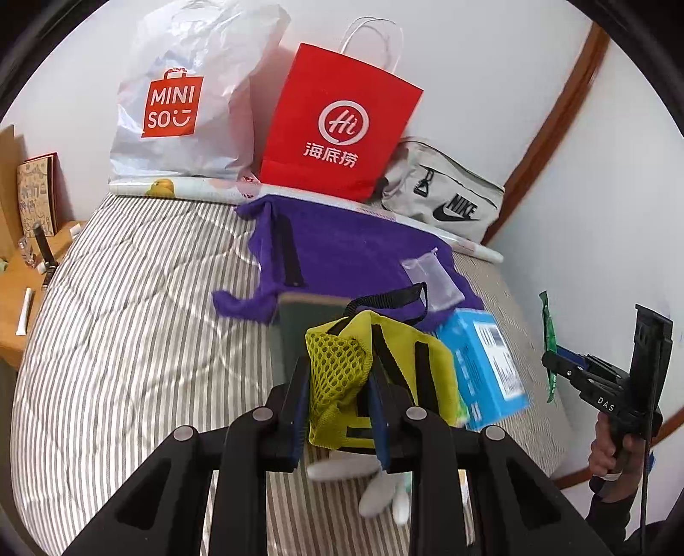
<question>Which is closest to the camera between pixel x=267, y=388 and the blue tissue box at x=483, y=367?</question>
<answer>pixel x=267, y=388</answer>
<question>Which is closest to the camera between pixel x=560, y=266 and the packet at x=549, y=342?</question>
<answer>the packet at x=549, y=342</answer>
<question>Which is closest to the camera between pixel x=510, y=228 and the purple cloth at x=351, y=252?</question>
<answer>the purple cloth at x=351, y=252</answer>
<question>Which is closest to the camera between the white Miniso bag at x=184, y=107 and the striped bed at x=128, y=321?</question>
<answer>the striped bed</answer>
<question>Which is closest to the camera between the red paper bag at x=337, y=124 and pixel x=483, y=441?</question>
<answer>pixel x=483, y=441</answer>
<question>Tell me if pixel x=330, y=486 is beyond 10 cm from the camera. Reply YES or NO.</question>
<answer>YES</answer>
